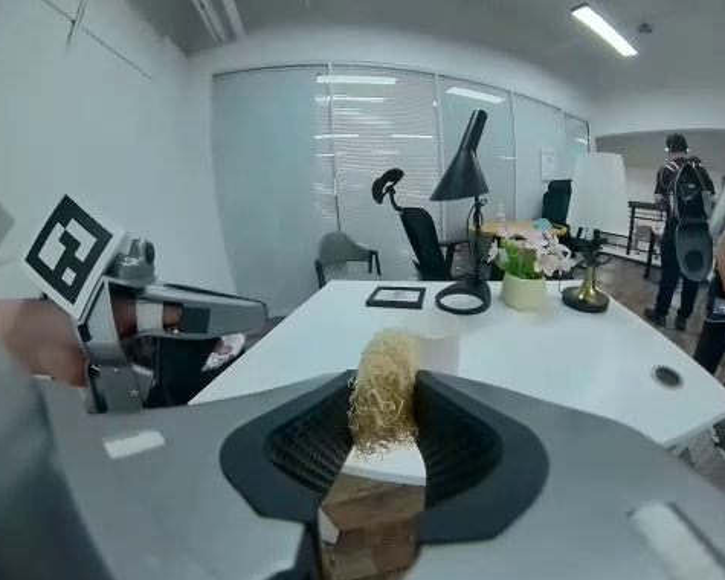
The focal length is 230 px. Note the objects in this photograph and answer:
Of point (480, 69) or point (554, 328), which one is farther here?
point (480, 69)

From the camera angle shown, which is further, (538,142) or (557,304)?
(538,142)

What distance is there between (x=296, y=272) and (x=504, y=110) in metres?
2.988

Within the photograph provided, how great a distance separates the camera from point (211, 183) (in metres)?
1.772

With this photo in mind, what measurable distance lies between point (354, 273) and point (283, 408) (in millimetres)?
2005

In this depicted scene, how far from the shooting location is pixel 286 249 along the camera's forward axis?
2095 mm

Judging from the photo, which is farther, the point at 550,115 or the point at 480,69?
the point at 550,115

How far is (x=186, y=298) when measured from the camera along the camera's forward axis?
0.147 metres

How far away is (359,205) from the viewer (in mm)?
2070

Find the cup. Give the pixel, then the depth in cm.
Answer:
(440, 342), 30.2 cm

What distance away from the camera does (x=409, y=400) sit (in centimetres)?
10.3

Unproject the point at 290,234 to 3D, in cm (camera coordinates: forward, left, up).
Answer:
(205.8, 66.6, 50.0)

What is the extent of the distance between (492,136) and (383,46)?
1533 mm

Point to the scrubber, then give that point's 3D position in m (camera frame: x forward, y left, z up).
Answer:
[385, 397], at (0.100, -0.009, -0.048)

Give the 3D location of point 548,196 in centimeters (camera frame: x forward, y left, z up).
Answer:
(210.0, -223.3, 109.0)

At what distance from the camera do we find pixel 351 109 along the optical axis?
1746mm

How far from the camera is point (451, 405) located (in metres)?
0.075

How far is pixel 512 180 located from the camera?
2214 mm

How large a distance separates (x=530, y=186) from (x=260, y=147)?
309.9 cm
